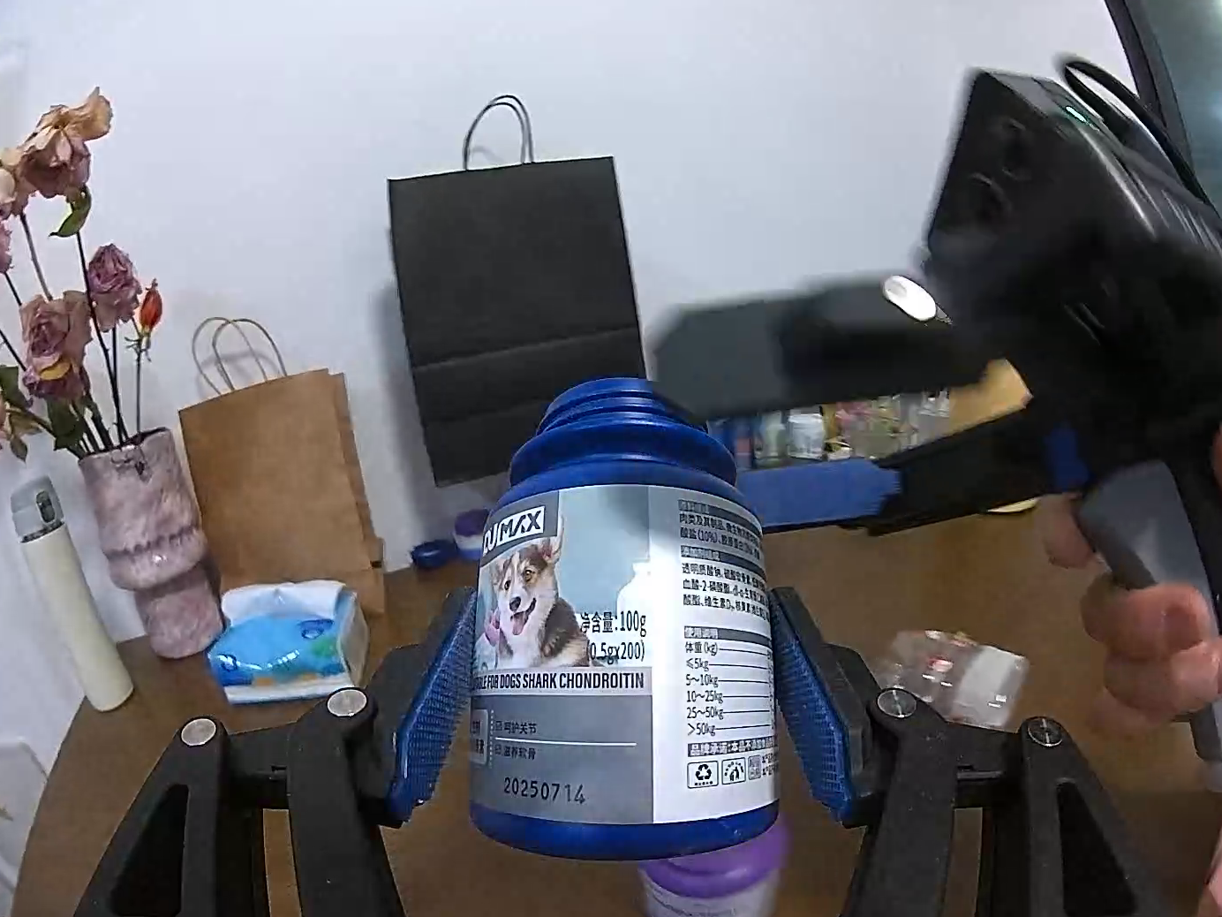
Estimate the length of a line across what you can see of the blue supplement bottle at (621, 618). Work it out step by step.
Physical size ~ 5.5 cm
Endpoints: (477, 620), (768, 617)
Size in pixels = sqrt((768 - 477)**2 + (620 - 617)**2) = 291 px
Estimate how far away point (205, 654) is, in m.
0.440
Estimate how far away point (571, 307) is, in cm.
56.3
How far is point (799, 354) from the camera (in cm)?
7.8
